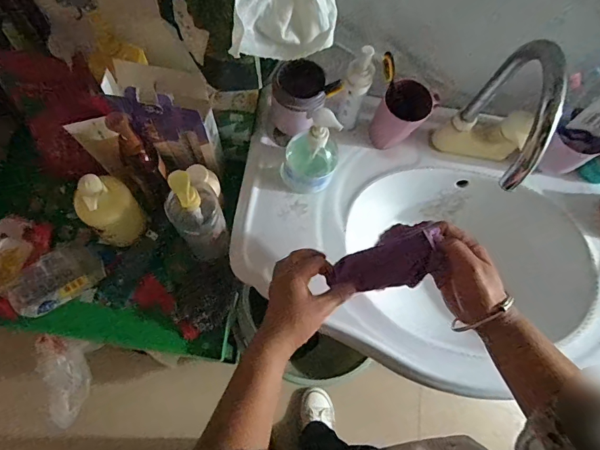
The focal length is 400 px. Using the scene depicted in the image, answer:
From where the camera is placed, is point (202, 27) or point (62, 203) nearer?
point (202, 27)

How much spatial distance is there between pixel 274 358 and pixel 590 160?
63.4cm

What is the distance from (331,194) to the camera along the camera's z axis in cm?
69.2

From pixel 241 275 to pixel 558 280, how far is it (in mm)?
526

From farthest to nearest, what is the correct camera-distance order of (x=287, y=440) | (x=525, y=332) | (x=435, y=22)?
(x=287, y=440)
(x=435, y=22)
(x=525, y=332)

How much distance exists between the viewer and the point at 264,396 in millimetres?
399

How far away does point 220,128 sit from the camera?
69.6cm

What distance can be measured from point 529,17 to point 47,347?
3.349 feet

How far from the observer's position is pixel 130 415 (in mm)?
1301

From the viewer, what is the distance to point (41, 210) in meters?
0.708

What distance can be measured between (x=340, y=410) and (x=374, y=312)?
97.0 centimetres

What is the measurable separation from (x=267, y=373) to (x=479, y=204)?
0.525 meters

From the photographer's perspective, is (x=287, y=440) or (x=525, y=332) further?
(x=287, y=440)

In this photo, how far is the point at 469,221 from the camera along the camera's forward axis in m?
0.769

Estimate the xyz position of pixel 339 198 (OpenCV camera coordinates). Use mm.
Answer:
(66, -46, 694)

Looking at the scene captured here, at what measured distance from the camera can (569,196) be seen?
712mm

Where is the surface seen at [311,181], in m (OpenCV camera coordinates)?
(0.017, -0.071, 0.653)

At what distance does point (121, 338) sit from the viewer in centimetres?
68.7

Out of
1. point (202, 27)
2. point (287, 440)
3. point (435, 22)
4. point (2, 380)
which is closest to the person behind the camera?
point (202, 27)

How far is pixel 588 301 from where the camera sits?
67.5cm

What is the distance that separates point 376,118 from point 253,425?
520 mm

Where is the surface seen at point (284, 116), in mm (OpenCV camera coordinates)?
(-28, -186, 680)
